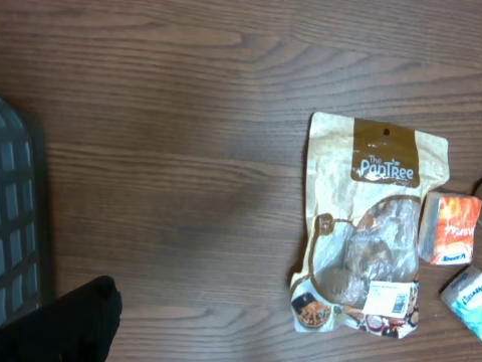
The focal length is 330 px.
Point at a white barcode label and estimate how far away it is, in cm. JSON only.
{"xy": [388, 297], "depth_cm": 33.6}
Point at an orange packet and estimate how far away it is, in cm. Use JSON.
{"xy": [452, 210], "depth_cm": 33.3}
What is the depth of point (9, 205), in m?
0.24
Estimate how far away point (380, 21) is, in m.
0.33
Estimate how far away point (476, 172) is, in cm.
36.3
